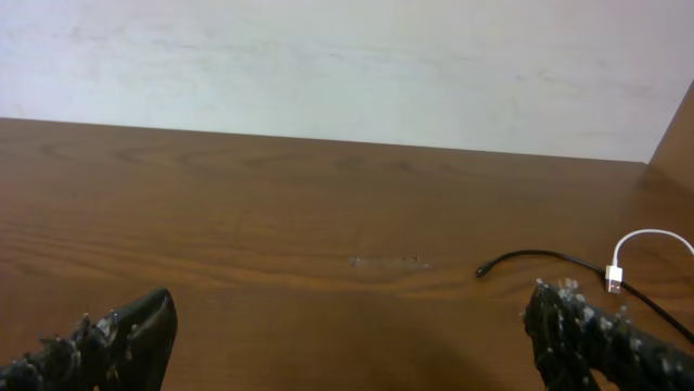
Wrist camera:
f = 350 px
From the fingertips, the distance to the small plug comes to 37 cm.
